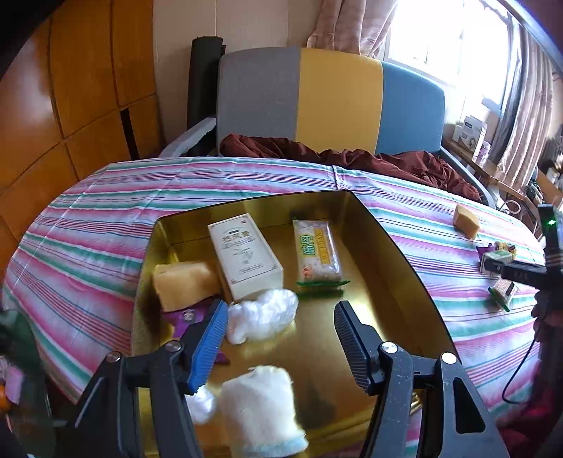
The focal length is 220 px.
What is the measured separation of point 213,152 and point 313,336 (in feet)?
3.198

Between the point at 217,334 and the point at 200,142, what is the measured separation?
0.915 metres

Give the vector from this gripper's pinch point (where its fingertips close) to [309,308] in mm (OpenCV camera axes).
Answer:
(31, 31, 94)

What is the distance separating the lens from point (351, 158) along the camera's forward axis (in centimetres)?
46.6

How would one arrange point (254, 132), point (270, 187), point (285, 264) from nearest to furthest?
point (285, 264)
point (270, 187)
point (254, 132)

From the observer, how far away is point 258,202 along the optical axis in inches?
10.94

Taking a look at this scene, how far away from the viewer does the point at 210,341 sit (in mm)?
86

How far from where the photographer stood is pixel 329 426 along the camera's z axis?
138 millimetres

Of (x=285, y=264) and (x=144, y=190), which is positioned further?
(x=144, y=190)

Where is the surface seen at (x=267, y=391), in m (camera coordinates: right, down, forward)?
(-0.009, 0.102, 0.128)

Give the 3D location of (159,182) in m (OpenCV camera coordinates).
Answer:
(-0.268, -0.143, 0.413)

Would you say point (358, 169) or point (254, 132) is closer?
point (358, 169)

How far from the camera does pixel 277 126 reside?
84.7cm

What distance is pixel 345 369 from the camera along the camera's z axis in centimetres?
17.8

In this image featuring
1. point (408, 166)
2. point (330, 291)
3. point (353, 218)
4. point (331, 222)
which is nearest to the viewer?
point (330, 291)

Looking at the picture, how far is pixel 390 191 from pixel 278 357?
0.390 metres

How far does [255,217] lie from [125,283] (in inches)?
8.08

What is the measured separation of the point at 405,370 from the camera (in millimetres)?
57

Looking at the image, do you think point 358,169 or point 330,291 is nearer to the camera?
point 330,291

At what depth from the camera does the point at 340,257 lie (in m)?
0.273

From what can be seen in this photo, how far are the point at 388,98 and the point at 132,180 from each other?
3.341 ft

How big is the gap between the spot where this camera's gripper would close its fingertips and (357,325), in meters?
0.054

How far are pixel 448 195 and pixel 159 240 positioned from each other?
64.8cm

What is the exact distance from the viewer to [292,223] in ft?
1.029

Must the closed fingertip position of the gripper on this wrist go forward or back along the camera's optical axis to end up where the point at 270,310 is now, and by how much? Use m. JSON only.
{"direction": "forward", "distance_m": 0.050}

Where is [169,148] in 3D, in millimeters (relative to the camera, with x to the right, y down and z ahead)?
(-367, -324, 598)

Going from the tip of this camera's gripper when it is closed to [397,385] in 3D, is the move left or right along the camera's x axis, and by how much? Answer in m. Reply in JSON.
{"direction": "right", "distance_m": 0.038}
